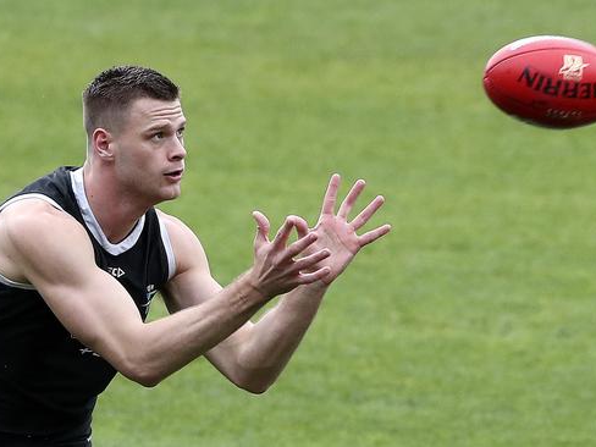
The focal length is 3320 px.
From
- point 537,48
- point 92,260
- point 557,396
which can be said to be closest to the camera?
point 92,260

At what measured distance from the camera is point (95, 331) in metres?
11.1

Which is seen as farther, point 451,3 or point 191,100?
point 451,3

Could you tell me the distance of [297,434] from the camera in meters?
19.9

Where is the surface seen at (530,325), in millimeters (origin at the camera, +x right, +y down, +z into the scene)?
(1733, 760, 24710)

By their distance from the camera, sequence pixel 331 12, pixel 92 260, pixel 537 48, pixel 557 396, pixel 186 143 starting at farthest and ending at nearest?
pixel 331 12, pixel 186 143, pixel 557 396, pixel 537 48, pixel 92 260

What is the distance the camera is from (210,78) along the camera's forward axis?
128 feet

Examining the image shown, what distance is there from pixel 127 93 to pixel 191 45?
29433 millimetres

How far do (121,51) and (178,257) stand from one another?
27.6m

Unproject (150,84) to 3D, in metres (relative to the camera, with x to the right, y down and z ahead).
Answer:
(-0.52, -0.49, 11.73)

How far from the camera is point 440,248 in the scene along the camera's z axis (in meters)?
28.6

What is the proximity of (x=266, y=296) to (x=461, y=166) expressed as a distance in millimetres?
23151

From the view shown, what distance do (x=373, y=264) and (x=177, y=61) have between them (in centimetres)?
1243

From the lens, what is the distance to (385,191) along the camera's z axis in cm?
3194

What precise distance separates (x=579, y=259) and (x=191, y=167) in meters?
5.98

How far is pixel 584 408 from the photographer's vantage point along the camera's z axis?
21.1 m

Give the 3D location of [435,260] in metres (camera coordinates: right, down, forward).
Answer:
(1.15, 0.31, 27.86)

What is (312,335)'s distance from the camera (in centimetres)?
2384

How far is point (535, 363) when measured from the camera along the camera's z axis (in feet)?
75.0

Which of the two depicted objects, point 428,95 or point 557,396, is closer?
point 557,396

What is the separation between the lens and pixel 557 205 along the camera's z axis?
31291 millimetres

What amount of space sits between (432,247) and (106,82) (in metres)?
16.9
